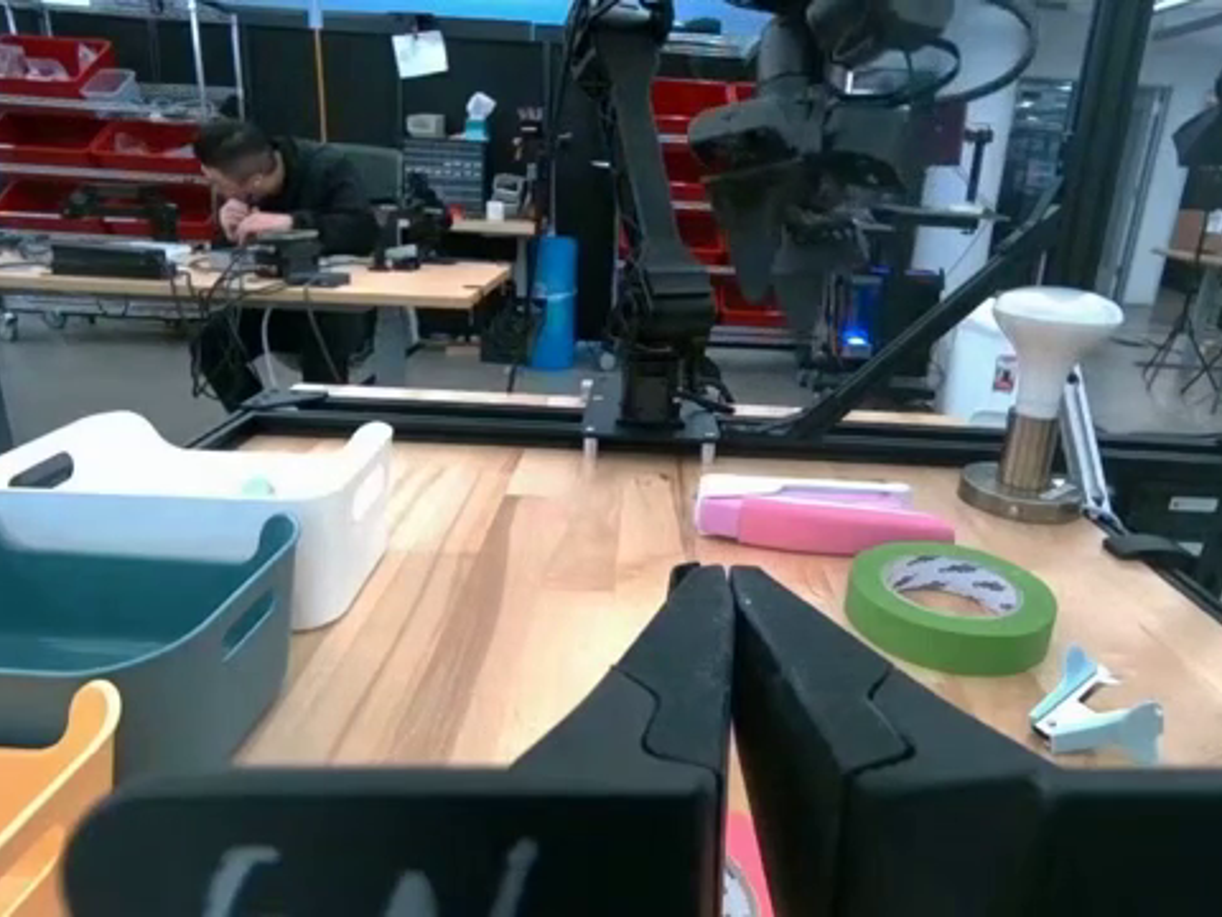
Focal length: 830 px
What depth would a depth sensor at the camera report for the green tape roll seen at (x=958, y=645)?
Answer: The depth is 0.444 meters.
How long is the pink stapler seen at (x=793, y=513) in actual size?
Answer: I'd put the pink stapler seen at (x=793, y=513) at 0.176 meters.
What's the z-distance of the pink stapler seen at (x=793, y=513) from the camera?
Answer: Maybe 0.574 meters.
